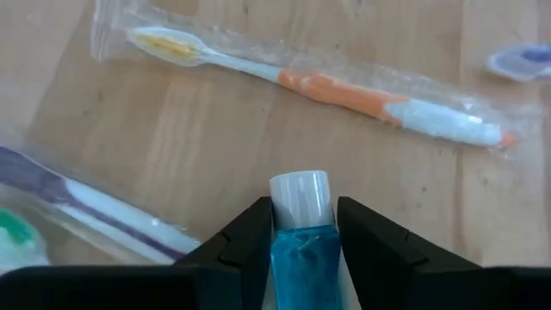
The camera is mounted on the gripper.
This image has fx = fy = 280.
Sighting down the gripper, is the toothbrush at (416, 114) within 30 millimetres of that line?
No

Robot self-check: advance 74 millimetres in gripper direction; still short of the toothbrush at (416, 114)?
No

What left-right shift would put the TCP in line with the white cap? Spell it out.
Three millimetres left

